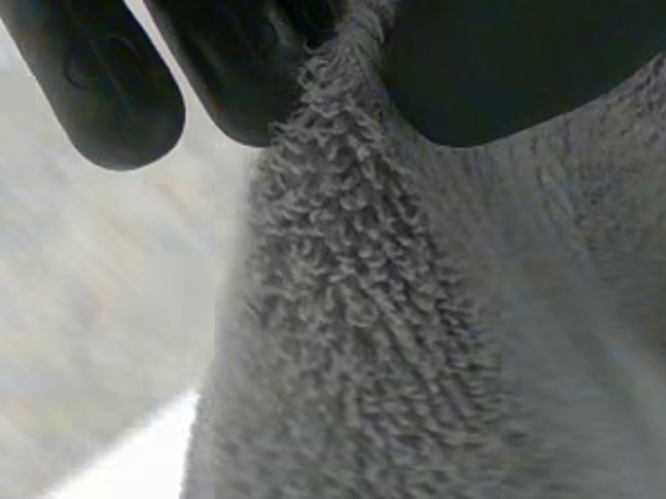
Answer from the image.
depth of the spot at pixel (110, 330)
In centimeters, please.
That's 66.1 centimeters.
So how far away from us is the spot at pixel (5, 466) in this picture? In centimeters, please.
It's roughly 64.7 centimeters from the lens.
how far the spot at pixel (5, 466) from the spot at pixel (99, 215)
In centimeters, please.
Just about 18.8 centimeters.
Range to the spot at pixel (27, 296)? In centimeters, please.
Roughly 63.6 centimeters from the viewpoint.
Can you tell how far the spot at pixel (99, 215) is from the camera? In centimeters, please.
It's 64.7 centimeters away.
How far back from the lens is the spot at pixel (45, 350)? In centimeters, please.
Looks like 64.6 centimeters.
